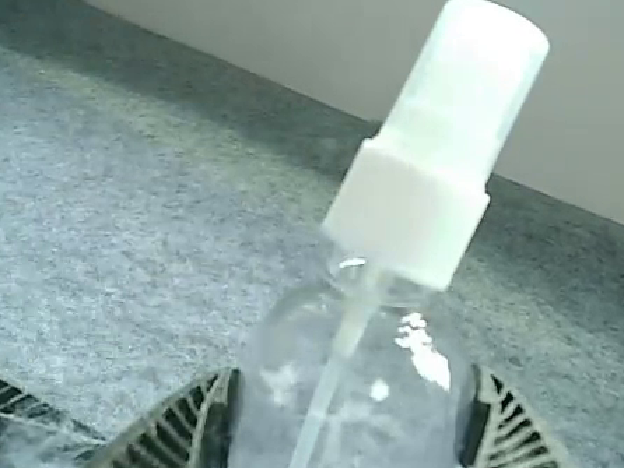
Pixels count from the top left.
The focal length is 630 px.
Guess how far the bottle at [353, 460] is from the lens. 100 mm
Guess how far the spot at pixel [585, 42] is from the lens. 406 mm
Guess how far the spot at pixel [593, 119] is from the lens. 419 mm
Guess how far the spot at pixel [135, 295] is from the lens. 304 mm
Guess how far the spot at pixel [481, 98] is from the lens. 98 mm
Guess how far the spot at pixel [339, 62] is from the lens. 509 mm
